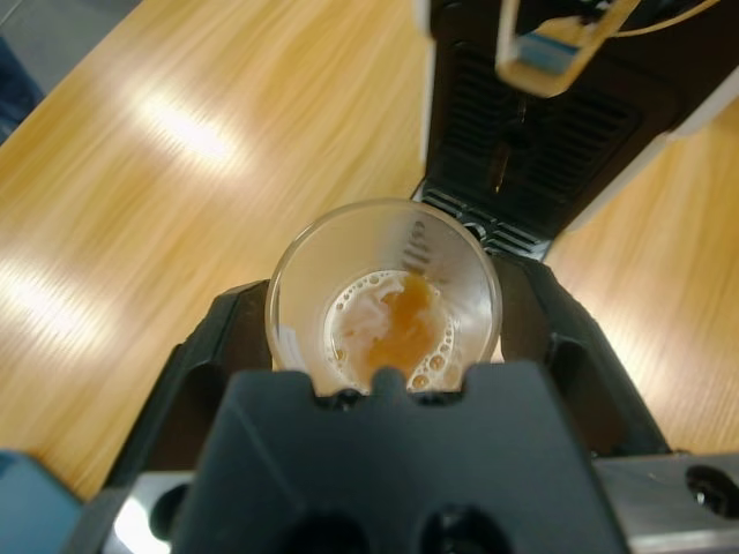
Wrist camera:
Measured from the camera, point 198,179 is 248 mm away.
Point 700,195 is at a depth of 224 mm.
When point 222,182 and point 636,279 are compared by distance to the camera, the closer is point 636,279.
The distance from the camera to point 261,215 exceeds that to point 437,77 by 99 mm.
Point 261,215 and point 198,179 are 58 mm apart.
